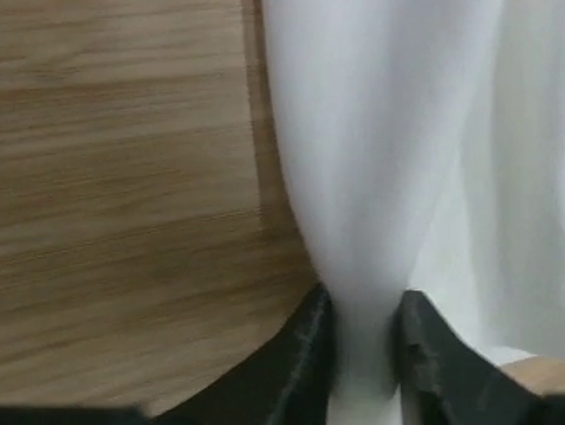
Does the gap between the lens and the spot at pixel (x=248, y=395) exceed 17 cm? No
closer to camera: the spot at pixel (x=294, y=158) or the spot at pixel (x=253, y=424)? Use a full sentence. Measured from the camera, the closer of the spot at pixel (x=294, y=158) and the spot at pixel (x=253, y=424) is the spot at pixel (x=253, y=424).
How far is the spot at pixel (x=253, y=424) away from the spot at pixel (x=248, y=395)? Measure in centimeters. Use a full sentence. The real-world distance between the spot at pixel (x=253, y=424) and the spot at pixel (x=248, y=395) is approximately 1.1 cm.
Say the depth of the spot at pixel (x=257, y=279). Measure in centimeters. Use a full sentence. In this image, the depth of the spot at pixel (x=257, y=279) is roughly 14.6 cm.
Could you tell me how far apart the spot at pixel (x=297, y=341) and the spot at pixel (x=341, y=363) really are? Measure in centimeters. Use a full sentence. A string stretched from the spot at pixel (x=297, y=341) to the spot at pixel (x=341, y=363) would measure 3.8 cm.
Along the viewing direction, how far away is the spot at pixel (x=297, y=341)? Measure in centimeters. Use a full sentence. Along the camera's viewing axis, the spot at pixel (x=297, y=341) is 11.2 cm out.
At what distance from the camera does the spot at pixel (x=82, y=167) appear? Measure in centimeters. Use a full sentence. Seen from the camera, the spot at pixel (x=82, y=167) lies at a depth of 12.6 cm.
